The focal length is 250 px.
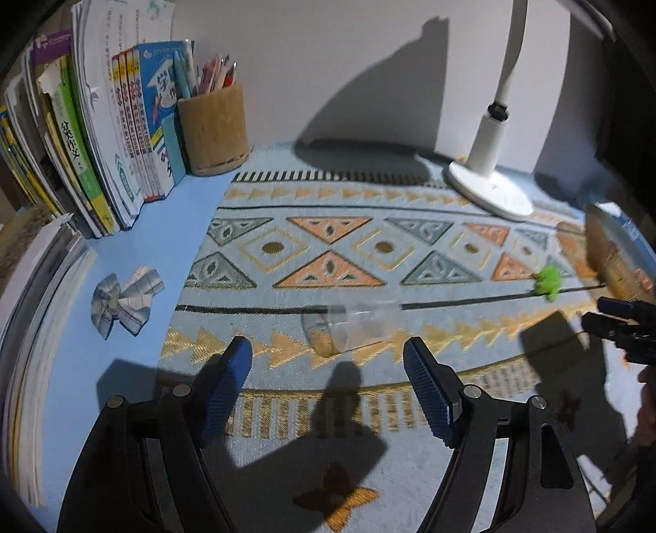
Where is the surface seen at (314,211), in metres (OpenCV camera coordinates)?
(-0.011, -0.064, 0.254)

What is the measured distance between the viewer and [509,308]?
18.1 cm

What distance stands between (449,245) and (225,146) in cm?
30.3

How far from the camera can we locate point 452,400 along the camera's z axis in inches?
2.63

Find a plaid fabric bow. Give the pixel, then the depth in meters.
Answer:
[123, 299], 0.152 meters

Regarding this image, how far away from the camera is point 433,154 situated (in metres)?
0.381

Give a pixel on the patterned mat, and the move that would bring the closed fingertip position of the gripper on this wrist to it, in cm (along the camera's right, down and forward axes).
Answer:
(328, 230), offset (0.4, -7.6, 10.4)

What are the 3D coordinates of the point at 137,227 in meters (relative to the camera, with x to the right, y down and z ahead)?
(-0.219, -0.054, 0.232)

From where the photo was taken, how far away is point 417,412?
128 mm

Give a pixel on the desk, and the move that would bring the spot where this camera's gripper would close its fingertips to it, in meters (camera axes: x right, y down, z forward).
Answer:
[135, 263], offset (-0.183, -0.045, 0.064)

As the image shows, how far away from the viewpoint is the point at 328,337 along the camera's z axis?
161 mm

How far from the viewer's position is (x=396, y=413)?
0.419 ft

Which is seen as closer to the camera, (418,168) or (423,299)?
(423,299)

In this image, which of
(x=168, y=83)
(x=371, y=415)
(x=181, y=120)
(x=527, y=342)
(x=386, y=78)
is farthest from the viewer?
(x=386, y=78)

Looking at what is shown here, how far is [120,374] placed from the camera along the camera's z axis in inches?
4.90

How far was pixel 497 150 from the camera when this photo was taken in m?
0.290

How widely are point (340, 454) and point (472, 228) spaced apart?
0.266 metres

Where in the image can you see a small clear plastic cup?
(349, 328)

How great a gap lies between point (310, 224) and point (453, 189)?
225mm

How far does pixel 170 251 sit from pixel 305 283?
135mm

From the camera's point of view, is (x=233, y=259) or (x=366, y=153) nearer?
(x=233, y=259)

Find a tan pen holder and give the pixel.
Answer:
[213,131]
